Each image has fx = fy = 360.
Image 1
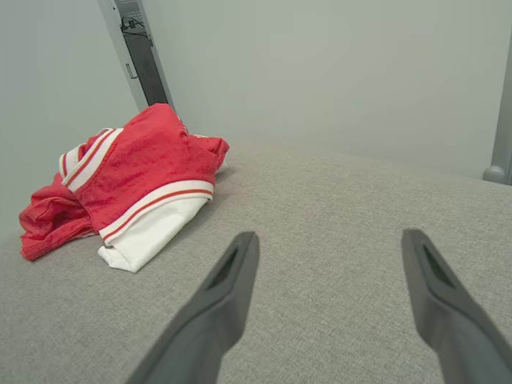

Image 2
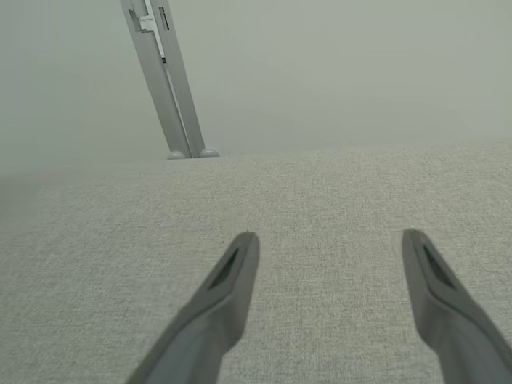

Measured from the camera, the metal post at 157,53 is 27.1 in away.
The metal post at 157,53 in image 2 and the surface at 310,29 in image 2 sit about 11.0 in from each other.
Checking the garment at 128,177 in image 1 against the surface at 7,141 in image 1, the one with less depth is the garment at 128,177 in image 1.
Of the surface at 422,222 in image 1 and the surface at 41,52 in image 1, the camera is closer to the surface at 422,222 in image 1.
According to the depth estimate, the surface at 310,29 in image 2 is 24.9 in from the camera.
